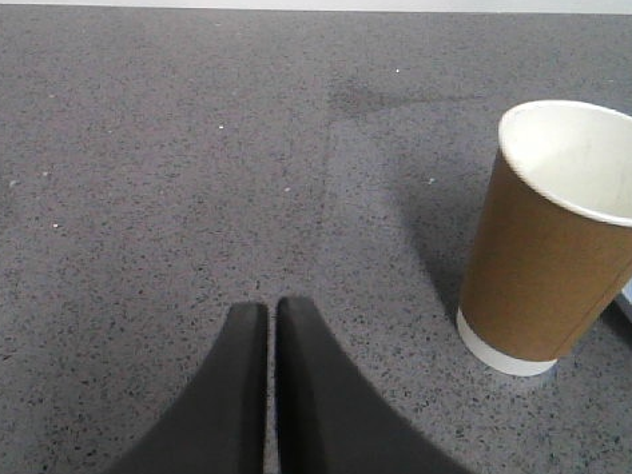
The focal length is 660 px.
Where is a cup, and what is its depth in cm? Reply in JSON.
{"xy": [589, 188], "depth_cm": 35.0}
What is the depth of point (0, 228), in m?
0.413
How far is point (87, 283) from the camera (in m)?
0.382
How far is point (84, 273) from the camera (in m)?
0.388
